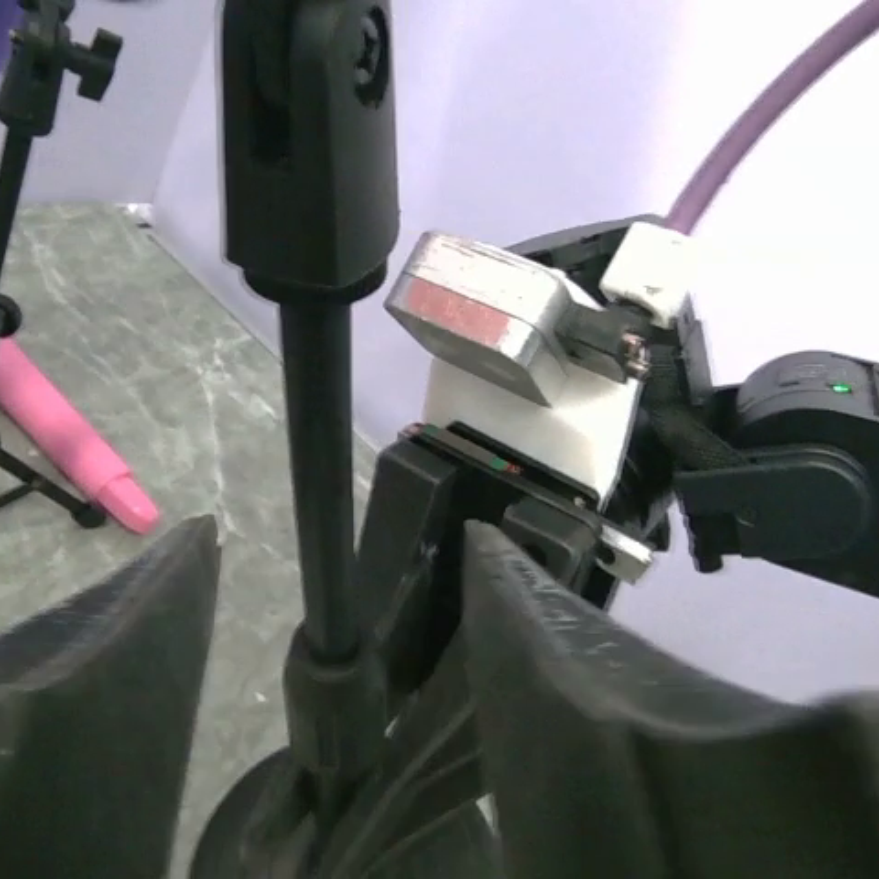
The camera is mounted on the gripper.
**Would the pink microphone at pixel (22, 389) be cut away before the middle if you cropped the photo bit by bit from its right side?**
no

**If x were measured leftward from the right edge, which of the pink microphone at pixel (22, 389) and the image centre would have the higher x, the object or the centre?**
the object

